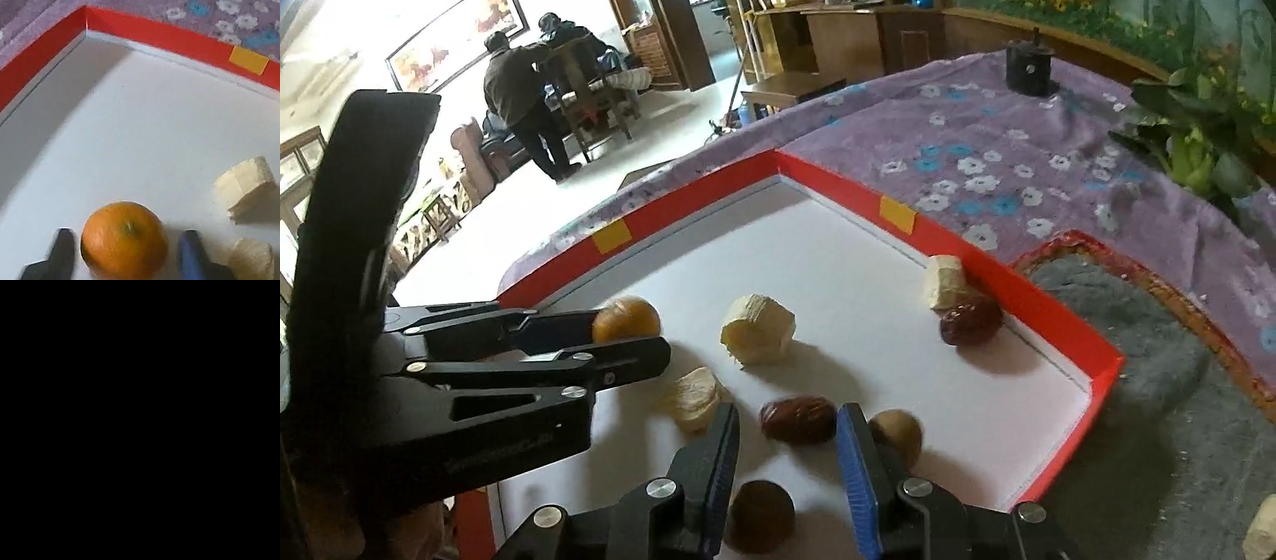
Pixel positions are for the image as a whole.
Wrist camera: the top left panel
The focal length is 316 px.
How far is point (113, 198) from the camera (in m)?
0.150
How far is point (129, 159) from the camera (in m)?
0.164
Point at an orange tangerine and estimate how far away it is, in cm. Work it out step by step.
Pixel: (124, 242)
Endpoints: (80, 244), (168, 244)
Size in pixels = 168 − 80 = 88 px
Actual size ≈ 3.1 cm
Distance = focal length × actual size ÷ size in pixels = 316 × 3.1 ÷ 88 = 11.1 cm
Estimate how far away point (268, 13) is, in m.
0.275
